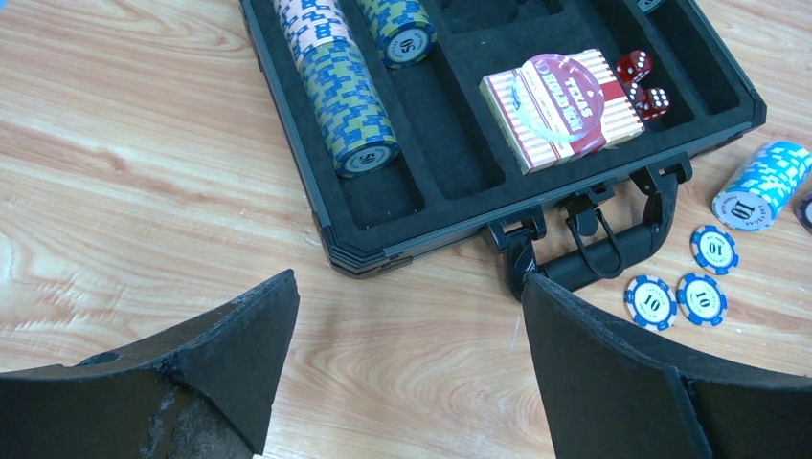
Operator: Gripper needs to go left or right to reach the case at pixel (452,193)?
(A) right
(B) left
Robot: (A) right
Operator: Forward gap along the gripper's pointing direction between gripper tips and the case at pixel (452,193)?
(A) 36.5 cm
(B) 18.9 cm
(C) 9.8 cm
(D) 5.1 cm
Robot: (C) 9.8 cm
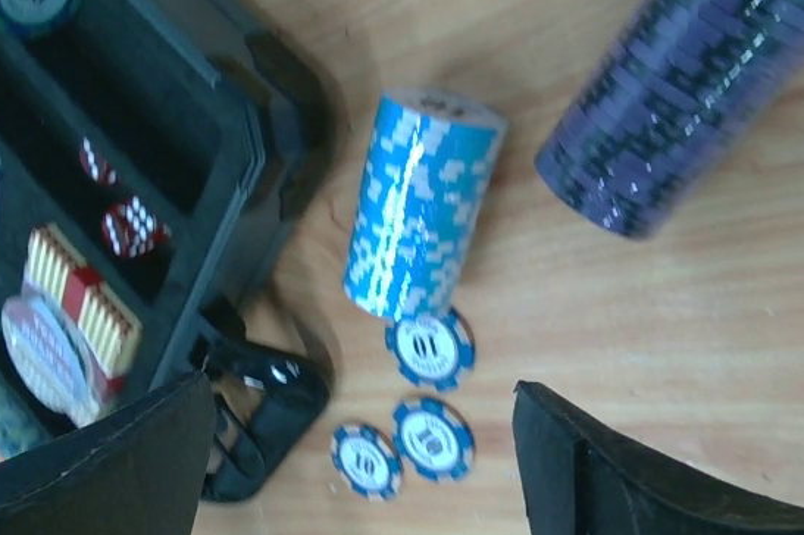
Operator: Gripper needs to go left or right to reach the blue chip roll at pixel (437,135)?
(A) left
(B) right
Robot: (B) right
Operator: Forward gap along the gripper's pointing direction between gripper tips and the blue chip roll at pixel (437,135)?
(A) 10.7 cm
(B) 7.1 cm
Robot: (B) 7.1 cm
